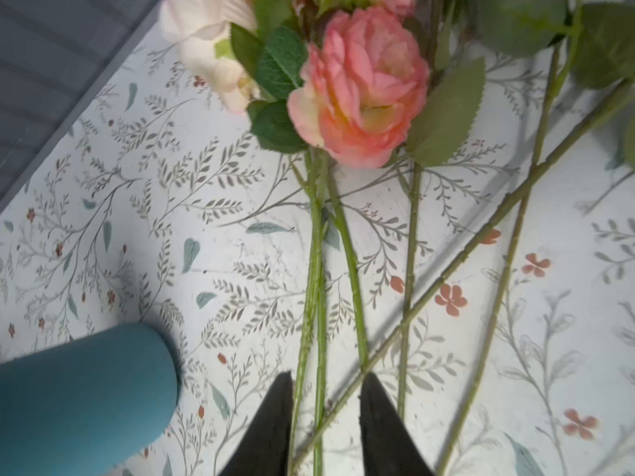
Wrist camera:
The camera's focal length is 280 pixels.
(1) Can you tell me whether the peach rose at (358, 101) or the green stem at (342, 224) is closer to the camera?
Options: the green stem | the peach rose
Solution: the peach rose
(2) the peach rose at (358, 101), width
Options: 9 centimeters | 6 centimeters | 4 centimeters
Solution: 6 centimeters
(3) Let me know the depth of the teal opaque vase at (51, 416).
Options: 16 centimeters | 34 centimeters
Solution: 16 centimeters
